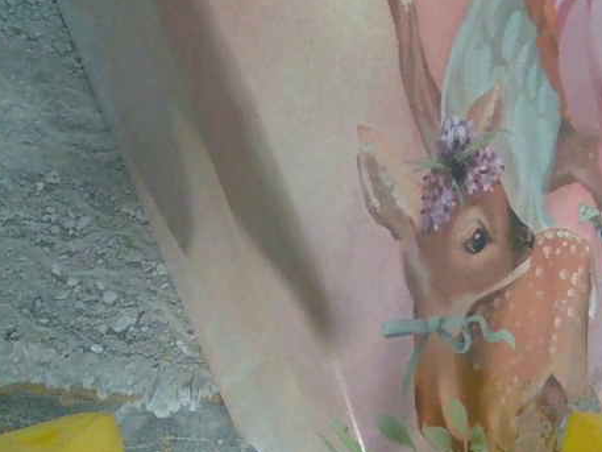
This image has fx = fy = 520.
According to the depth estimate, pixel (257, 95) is seven centimetres from the camera.
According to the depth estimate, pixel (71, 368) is thirteen centimetres from the camera.
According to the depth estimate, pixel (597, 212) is nine centimetres from the camera.
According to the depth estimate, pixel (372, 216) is seven centimetres from the camera.
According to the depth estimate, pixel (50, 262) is thirteen centimetres from the camera.
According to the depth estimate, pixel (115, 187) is thirteen centimetres from the camera.
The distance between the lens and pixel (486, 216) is eight centimetres.
